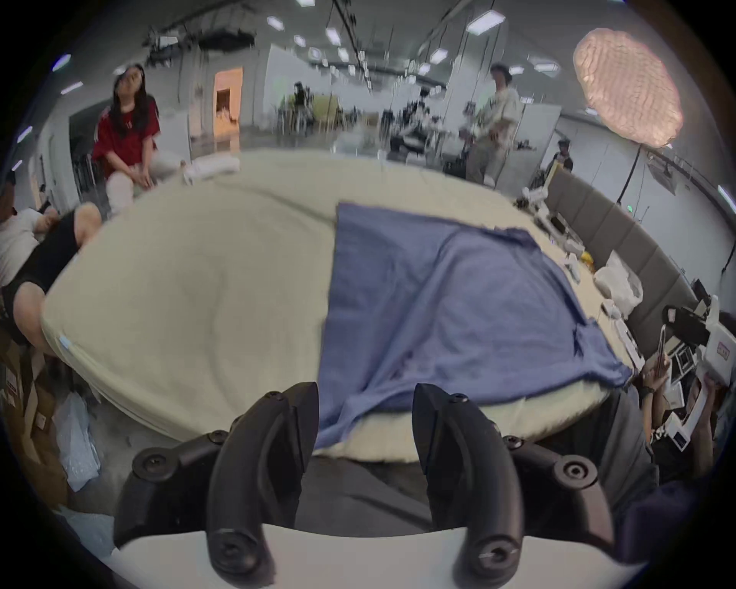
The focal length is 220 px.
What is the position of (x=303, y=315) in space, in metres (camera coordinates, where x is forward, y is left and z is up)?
(0.251, 0.077, -0.024)

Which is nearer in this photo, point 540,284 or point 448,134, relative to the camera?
point 540,284

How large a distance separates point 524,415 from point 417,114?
4.707 meters

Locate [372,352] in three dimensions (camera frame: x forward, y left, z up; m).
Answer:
(0.234, -0.004, -0.063)

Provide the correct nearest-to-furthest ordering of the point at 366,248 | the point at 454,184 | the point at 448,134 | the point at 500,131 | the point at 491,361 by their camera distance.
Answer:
the point at 491,361 → the point at 366,248 → the point at 454,184 → the point at 500,131 → the point at 448,134

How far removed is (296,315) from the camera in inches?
9.80

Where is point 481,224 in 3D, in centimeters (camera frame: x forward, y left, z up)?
(57.0, -33.6, 21.0)

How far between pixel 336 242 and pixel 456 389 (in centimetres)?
28.9

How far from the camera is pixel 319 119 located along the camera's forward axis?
15.816 ft

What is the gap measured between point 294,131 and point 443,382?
626.2 cm

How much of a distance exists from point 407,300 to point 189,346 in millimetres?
282

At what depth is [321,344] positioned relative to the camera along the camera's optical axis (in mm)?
230

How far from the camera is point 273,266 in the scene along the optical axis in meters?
0.298

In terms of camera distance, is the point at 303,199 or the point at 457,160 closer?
the point at 303,199

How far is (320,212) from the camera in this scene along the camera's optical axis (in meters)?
0.430

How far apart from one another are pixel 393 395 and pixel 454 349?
4.05 inches

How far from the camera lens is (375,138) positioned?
449.2 cm

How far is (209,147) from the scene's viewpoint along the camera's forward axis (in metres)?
3.114

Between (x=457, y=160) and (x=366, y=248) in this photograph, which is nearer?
(x=366, y=248)

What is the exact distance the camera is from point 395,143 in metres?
3.621

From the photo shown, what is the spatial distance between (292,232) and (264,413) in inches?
13.80

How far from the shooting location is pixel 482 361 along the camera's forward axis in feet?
0.812

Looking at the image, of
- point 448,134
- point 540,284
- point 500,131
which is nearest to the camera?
point 540,284
